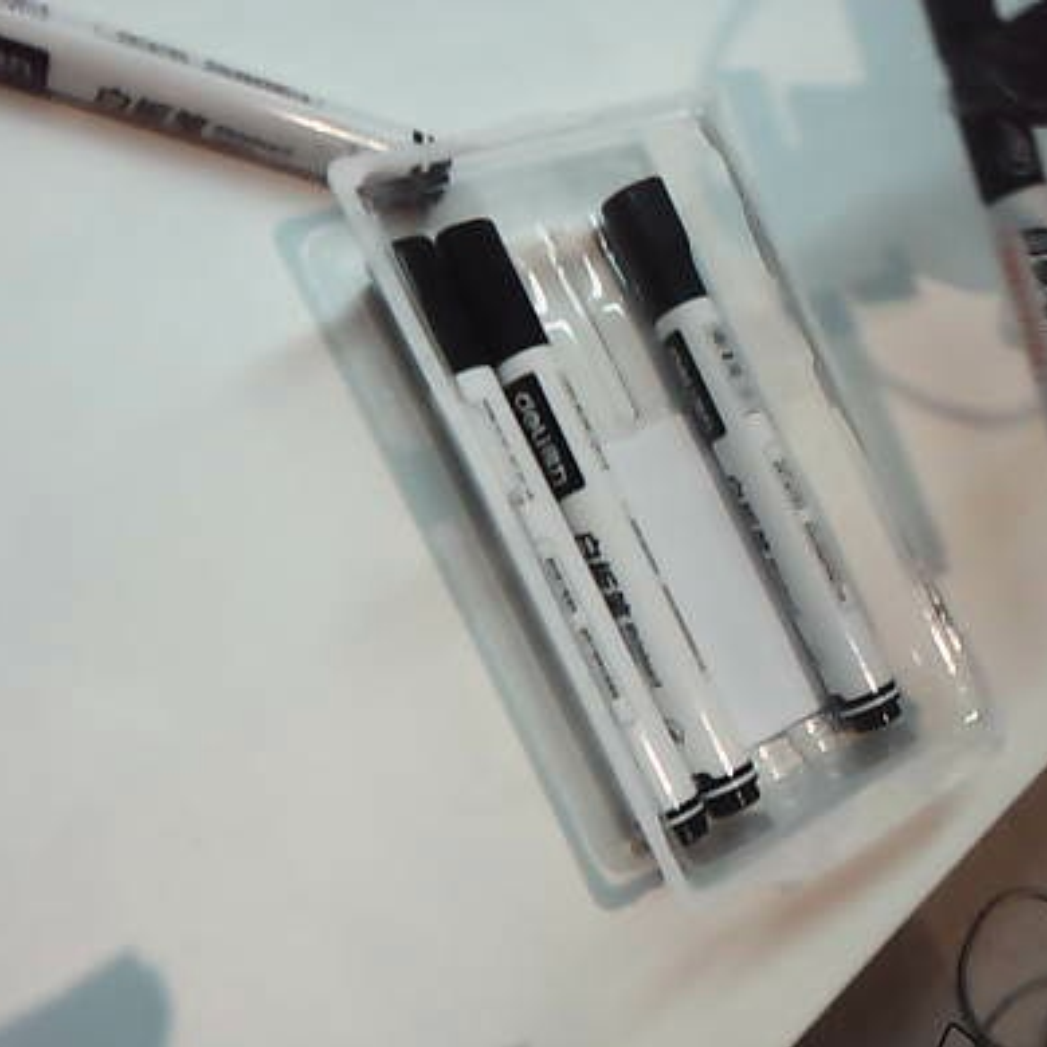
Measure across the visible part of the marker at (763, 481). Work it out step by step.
Physical size ≈ 14.1 cm
Endpoints: (624, 188), (880, 726)
Size in pixels = √((880 − 624)² + (726 − 188)²) = 596 px
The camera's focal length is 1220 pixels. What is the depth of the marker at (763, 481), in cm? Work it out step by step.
Distance from the camera = focal length × physical size ÷ size in pixels = 1220 × 14.1 ÷ 596 = 28.9 cm
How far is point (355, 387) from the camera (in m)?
0.26
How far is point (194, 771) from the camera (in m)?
0.23
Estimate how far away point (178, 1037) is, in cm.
22.0
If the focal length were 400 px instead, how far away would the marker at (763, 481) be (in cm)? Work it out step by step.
Distance from the camera = focal length × physical size ÷ size in pixels = 400 × 14.1 ÷ 596 = 9.5 cm
